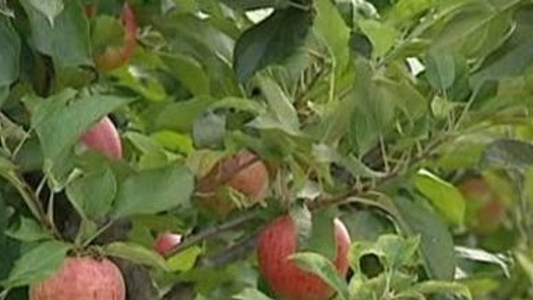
To fit around the ripe apple located at (x=289, y=271), the fingers should spread 0.07m.
The range from the camera to the ripe apple located at (x=289, y=271) is 2.13m.
